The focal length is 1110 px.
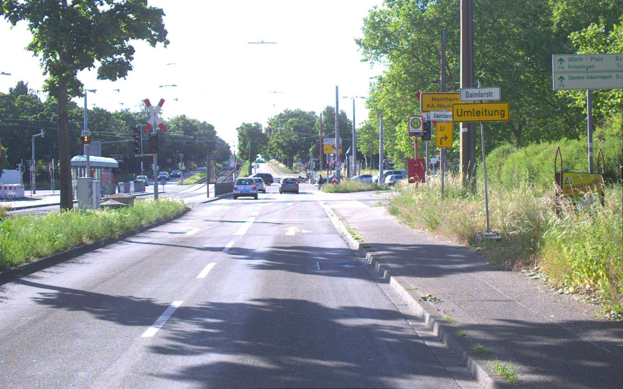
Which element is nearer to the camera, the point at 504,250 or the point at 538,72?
the point at 504,250

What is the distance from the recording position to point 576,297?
12630 millimetres

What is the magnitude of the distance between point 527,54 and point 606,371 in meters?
71.2

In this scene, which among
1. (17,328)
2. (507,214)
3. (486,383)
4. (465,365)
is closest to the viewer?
(486,383)

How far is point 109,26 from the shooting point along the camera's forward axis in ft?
85.1

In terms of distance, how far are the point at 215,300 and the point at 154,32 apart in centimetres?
1461

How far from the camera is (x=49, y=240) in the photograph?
19571 mm

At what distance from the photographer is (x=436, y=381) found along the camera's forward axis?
844cm

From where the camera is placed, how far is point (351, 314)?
12468 millimetres

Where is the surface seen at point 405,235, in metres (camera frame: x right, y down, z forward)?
(2.18, 1.02, 25.39)

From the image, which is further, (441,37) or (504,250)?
(441,37)

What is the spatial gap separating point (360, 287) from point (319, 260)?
452cm

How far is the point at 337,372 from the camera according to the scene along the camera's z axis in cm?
874

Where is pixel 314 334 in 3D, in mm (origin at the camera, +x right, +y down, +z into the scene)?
(54, 1403, 10906)

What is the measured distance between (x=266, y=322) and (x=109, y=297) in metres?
3.19

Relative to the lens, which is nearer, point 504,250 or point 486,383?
point 486,383

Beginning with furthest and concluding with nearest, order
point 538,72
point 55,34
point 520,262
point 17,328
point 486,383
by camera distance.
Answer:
point 538,72 > point 55,34 > point 520,262 > point 17,328 > point 486,383

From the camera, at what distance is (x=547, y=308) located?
39.3 feet

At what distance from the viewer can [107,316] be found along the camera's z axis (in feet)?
40.2

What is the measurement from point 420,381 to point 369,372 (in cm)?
58

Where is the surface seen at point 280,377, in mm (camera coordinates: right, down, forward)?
(-224, 1440, 8609)

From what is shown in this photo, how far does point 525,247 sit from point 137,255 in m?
8.08

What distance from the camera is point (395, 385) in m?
8.31
